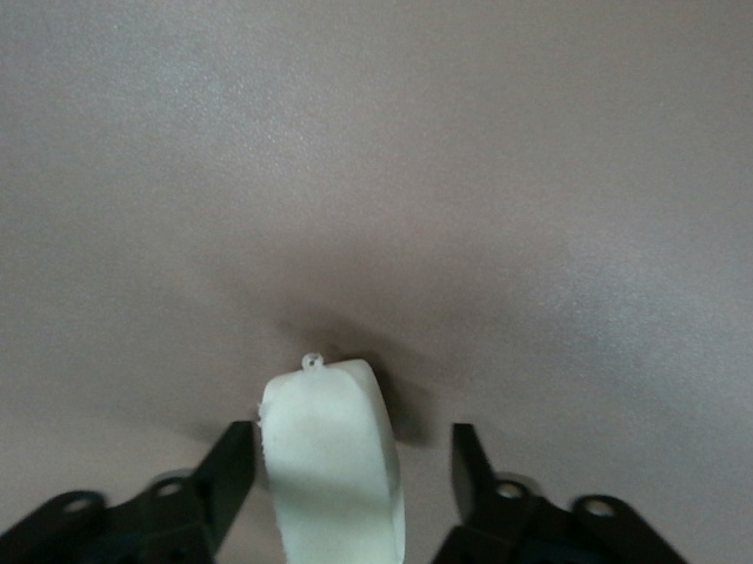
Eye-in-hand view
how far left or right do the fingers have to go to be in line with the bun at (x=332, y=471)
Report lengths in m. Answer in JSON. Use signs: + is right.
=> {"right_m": -0.003}
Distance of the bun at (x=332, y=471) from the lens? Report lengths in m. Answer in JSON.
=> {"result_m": 0.130}
